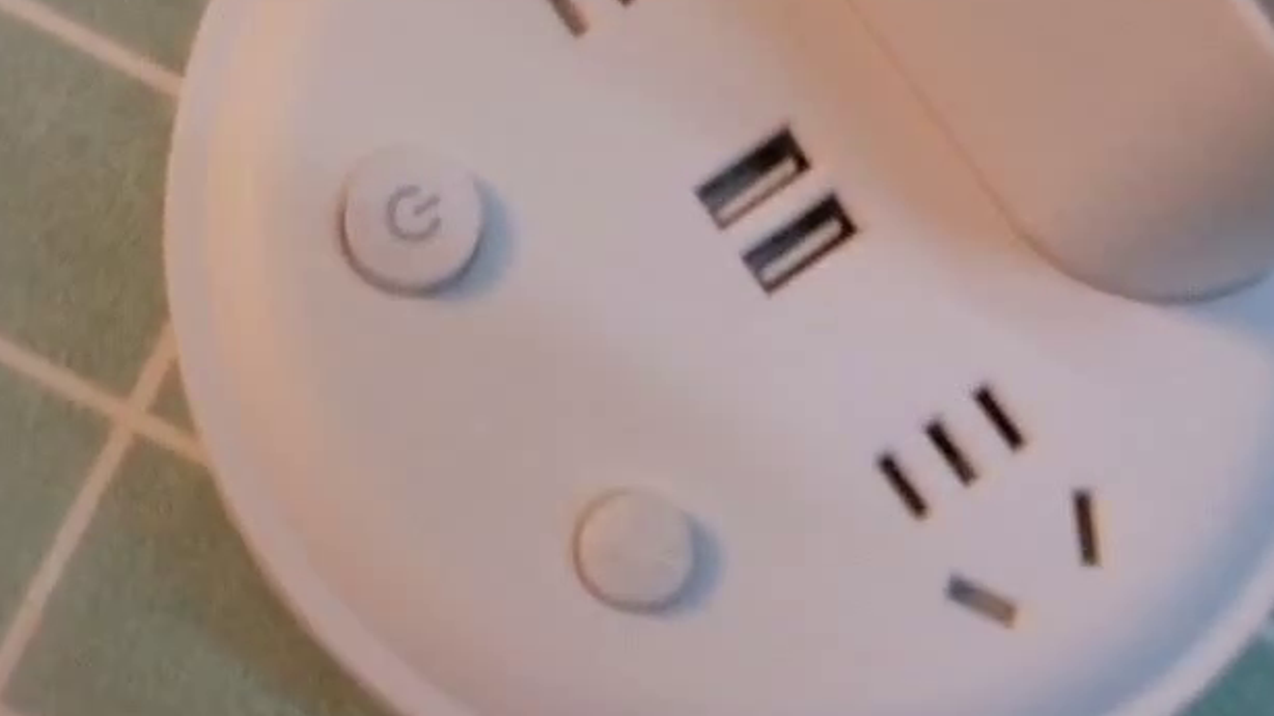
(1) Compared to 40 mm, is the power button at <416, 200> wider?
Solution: no
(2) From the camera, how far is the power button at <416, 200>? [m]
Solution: ~0.201 m
